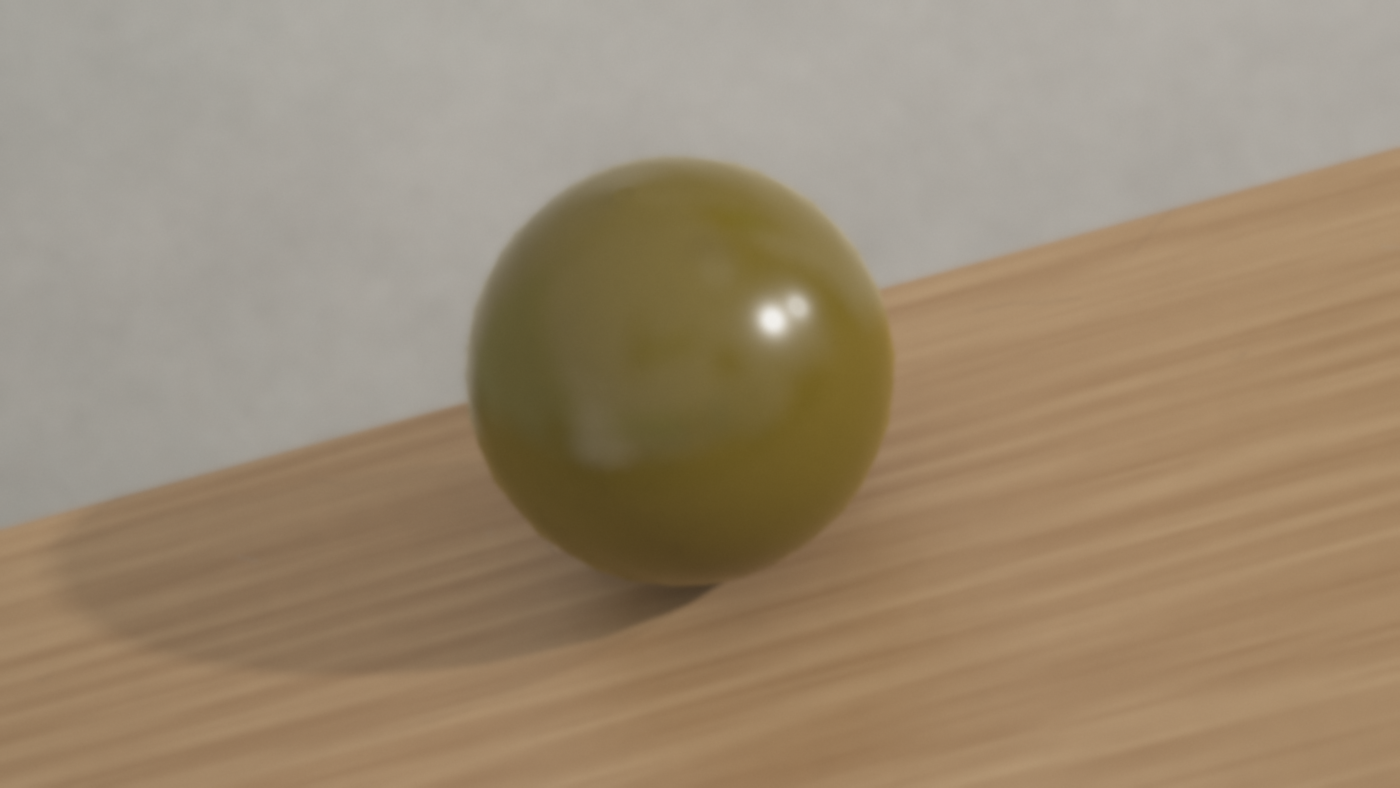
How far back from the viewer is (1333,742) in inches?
6.82

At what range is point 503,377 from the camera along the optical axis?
18.6 centimetres

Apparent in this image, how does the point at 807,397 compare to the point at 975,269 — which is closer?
the point at 807,397

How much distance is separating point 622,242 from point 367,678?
0.251 feet

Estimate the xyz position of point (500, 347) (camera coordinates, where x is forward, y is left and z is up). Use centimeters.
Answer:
(18.7, 2.4, 0.6)

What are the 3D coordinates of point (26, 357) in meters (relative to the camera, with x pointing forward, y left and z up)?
(0.546, 0.239, 0.013)

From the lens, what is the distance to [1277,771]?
17.2 centimetres

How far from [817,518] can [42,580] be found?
0.134m

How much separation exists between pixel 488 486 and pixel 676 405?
2.83 inches

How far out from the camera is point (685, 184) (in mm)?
188

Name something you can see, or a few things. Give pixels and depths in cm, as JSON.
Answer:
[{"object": "ball", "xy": [679, 370], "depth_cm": 17.7}]

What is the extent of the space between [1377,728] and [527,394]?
10.4cm

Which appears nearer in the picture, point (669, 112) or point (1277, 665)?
point (1277, 665)

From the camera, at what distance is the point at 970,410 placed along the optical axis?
22.9 cm

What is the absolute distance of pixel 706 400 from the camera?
0.582 feet

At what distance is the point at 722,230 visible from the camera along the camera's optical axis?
18.3 cm

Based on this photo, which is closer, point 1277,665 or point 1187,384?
point 1277,665

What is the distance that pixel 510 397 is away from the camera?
7.31 inches
